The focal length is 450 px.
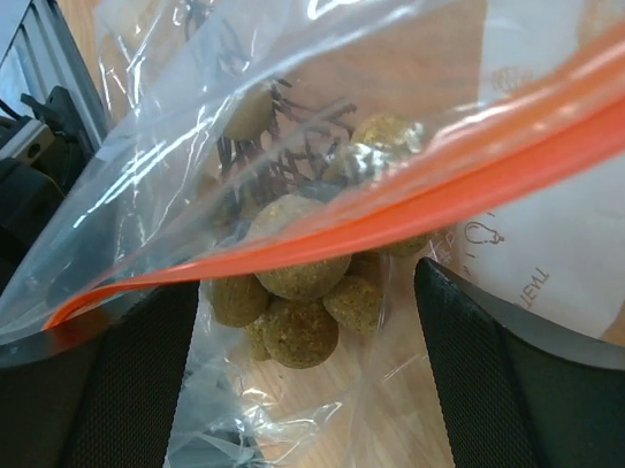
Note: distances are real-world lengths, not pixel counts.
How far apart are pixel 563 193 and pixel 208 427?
18.8 centimetres

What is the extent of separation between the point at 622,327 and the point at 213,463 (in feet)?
0.60

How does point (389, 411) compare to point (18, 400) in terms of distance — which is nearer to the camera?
point (18, 400)

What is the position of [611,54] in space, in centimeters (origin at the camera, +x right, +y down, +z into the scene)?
(9.7, -5.8, 14.1)

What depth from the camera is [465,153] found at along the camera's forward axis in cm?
15.5

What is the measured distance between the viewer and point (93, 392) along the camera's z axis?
79 mm

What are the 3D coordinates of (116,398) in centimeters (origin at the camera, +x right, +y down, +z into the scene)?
(-3.8, 3.2, 8.8)

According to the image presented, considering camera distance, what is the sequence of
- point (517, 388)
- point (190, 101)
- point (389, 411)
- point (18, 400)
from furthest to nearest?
point (190, 101) > point (389, 411) > point (517, 388) > point (18, 400)

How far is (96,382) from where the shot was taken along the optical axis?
79 millimetres

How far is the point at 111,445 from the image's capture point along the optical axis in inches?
3.37

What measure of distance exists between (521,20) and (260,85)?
0.13 metres

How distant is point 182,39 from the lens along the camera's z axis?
30.6 cm

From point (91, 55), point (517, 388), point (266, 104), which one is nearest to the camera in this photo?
point (517, 388)

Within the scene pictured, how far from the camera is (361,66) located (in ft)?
0.67

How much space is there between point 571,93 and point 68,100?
0.40m

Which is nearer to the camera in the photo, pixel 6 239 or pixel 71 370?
pixel 71 370

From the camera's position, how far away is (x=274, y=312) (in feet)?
0.52

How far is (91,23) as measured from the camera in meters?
0.41

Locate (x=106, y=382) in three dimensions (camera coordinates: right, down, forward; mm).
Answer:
(-38, 28, 83)

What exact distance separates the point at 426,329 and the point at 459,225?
44 mm

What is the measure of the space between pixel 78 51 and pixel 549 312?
1.519 ft

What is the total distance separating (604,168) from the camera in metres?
0.14

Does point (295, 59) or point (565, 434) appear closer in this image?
point (565, 434)
